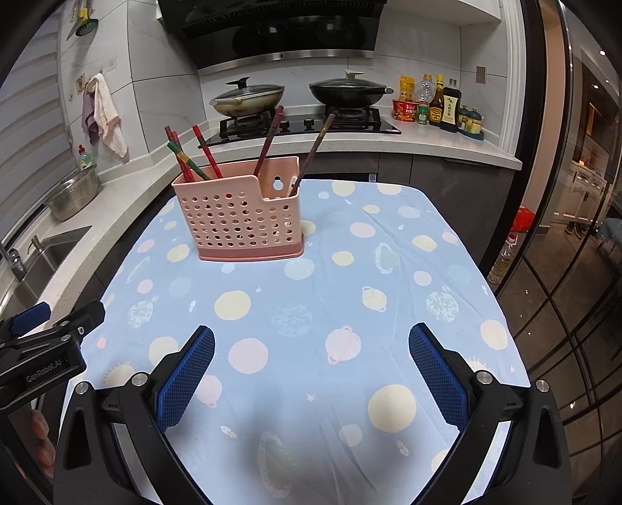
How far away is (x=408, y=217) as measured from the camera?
0.455 metres

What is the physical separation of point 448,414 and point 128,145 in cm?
106.0

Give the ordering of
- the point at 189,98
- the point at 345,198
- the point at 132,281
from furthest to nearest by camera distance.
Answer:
the point at 189,98 → the point at 345,198 → the point at 132,281

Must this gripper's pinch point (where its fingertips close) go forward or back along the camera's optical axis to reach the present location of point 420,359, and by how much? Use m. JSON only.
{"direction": "back", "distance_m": 0.031}

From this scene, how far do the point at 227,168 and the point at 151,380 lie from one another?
1.108ft

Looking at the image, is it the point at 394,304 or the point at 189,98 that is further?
the point at 189,98

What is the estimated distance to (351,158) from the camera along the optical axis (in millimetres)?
725

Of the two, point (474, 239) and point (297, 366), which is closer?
point (297, 366)

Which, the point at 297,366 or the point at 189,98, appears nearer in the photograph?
the point at 297,366

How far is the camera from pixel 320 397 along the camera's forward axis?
0.731 ft

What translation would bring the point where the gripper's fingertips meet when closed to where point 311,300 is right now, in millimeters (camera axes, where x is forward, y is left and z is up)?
(189, 2, -16)

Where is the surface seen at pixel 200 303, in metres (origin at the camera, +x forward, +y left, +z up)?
(0.320, 0.162, -0.061)

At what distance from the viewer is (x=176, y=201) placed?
0.546 m

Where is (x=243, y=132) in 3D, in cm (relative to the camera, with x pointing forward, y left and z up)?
(84.1, 27.6, 51.6)

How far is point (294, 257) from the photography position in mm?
382

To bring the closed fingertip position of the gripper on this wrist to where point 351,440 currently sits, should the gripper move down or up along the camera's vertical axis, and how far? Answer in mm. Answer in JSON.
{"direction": "down", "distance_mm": 138}

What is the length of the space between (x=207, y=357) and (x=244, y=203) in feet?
0.837

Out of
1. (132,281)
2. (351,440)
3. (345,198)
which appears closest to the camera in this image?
(351,440)

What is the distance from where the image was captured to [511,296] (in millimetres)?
1091

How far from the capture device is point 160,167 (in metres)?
0.673

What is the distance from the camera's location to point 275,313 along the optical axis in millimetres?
306

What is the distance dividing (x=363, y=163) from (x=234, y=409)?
2.476 feet

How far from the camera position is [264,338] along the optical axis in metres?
0.279

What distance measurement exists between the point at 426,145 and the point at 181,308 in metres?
0.806

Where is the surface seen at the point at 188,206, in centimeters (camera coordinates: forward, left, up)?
(32.3, 18.6, 8.2)

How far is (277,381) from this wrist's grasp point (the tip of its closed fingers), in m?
0.149

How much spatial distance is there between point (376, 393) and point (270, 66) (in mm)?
1361
